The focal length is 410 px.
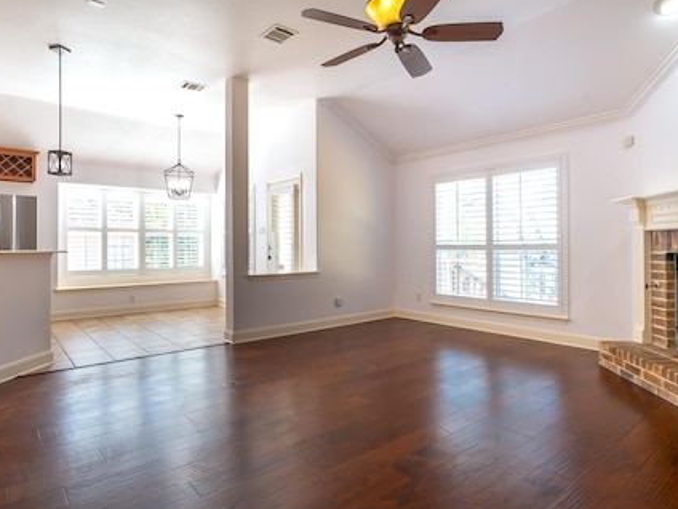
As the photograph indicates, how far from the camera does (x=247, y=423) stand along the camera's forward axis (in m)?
2.72

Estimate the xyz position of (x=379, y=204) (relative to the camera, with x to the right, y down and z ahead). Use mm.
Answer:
(636, -791, 6501)

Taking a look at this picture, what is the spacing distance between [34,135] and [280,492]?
6485mm

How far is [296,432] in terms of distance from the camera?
2.58 m

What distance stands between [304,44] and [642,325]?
13.8 ft

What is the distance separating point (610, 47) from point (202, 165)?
21.6 feet

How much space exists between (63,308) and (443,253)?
6001 millimetres

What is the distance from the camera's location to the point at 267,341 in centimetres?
502

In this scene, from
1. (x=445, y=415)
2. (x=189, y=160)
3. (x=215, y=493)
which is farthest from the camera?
(x=189, y=160)

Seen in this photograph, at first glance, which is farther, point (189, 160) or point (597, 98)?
point (189, 160)

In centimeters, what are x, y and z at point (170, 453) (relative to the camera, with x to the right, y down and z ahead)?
(-94, 111, 231)

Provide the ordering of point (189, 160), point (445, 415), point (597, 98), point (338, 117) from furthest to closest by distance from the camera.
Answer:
point (189, 160)
point (338, 117)
point (597, 98)
point (445, 415)

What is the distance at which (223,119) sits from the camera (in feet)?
21.2

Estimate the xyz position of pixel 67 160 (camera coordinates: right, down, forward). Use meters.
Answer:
(-3.04, -1.05, 4.63)

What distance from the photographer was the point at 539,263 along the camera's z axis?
5015mm

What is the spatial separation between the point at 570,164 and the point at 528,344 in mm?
2114

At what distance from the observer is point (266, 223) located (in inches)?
270

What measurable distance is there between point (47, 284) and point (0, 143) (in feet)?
11.3

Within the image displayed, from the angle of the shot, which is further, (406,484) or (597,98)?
(597,98)

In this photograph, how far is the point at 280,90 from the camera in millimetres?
5312

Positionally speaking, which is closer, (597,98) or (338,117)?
(597,98)

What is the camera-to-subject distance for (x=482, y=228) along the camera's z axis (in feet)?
18.2

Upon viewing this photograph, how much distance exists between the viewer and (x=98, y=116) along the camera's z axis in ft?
19.9
